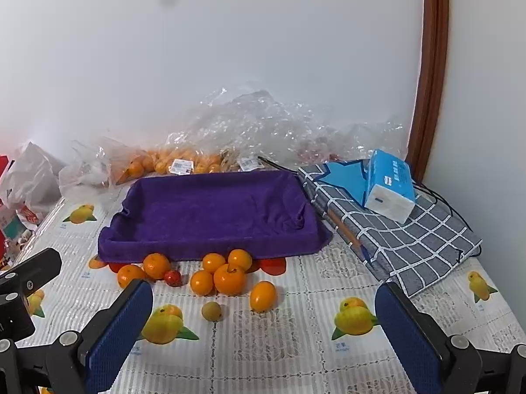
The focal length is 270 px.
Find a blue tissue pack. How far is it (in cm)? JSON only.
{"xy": [388, 187], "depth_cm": 43.5}
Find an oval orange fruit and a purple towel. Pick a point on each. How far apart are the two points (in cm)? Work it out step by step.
Oval orange fruit: pixel (230, 280), depth ≈ 33.4 cm
Purple towel: pixel (187, 217), depth ≈ 47.8 cm
Offset in the image plane ≈ 12.3 cm
Depth offset = 47.8 - 33.4 = 14.4 cm
Total distance = sqrt(offset in the image plane^2 + depth offset^2) = sqrt(12.3^2 + 14.4^2) = 18.9 cm
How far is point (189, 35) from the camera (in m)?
0.538
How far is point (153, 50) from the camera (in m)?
0.546
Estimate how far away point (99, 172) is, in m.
0.480
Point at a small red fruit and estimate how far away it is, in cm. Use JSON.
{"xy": [172, 276], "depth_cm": 35.0}
